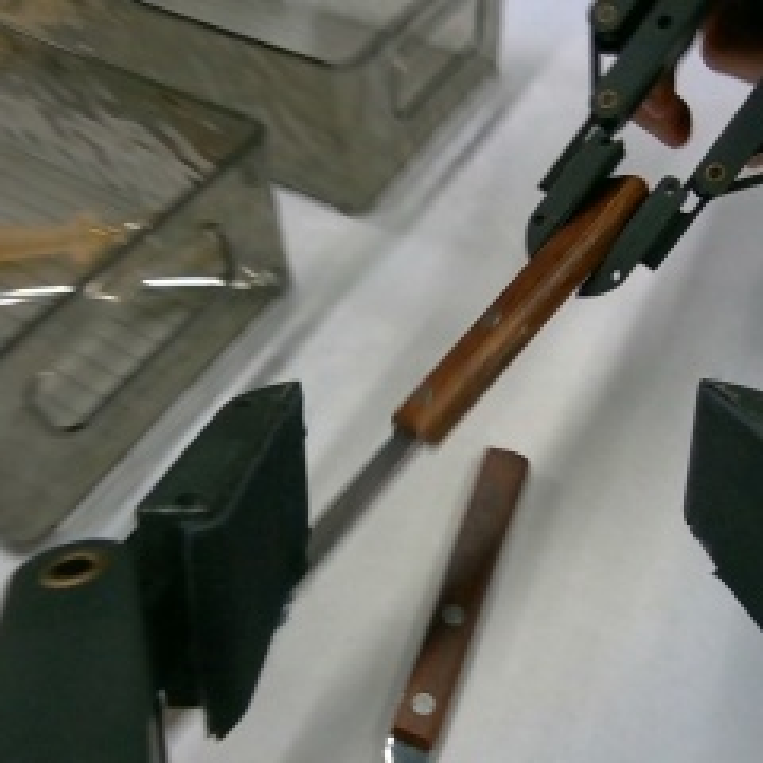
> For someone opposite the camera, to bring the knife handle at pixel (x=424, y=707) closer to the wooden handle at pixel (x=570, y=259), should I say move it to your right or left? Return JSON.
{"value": "left"}
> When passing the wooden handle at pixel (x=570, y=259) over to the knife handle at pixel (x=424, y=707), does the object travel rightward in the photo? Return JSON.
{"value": "no"}
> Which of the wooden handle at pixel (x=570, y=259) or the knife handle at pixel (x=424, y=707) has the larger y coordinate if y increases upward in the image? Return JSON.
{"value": "the wooden handle"}
